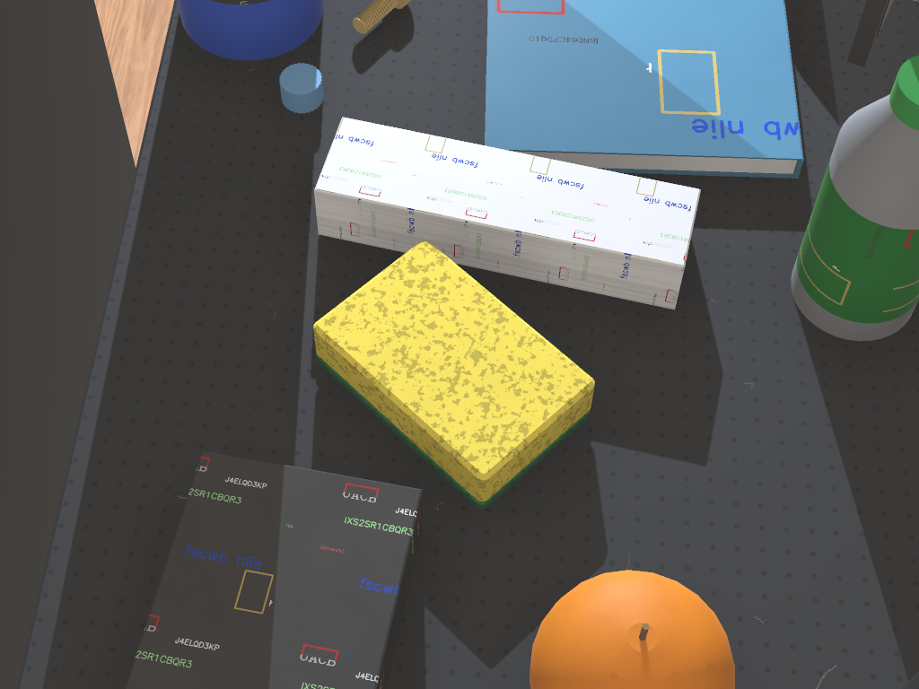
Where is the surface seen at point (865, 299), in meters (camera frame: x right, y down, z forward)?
(0.180, -0.020, 0.693)

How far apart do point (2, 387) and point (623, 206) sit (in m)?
0.64

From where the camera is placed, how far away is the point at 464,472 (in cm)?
65.5

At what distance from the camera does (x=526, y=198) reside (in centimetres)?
71.9

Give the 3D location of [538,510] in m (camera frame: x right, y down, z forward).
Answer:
(0.034, 0.071, 0.671)

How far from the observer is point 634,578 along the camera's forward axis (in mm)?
587

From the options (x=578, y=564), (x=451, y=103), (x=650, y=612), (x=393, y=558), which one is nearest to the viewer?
(x=650, y=612)

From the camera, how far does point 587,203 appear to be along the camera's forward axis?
2.355 feet

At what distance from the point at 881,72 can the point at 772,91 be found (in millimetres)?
71

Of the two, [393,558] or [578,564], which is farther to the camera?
[578,564]

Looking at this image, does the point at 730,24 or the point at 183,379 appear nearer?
the point at 183,379

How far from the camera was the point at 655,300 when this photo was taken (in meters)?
0.72

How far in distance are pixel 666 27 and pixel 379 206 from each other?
0.20 metres

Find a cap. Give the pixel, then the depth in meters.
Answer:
(301, 88), 0.781 meters

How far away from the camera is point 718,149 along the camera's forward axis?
30.02 inches

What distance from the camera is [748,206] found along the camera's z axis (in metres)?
0.76

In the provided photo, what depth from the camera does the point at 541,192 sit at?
721mm

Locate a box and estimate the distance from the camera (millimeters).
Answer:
[507, 212], 714 millimeters

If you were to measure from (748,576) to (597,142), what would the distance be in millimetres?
231
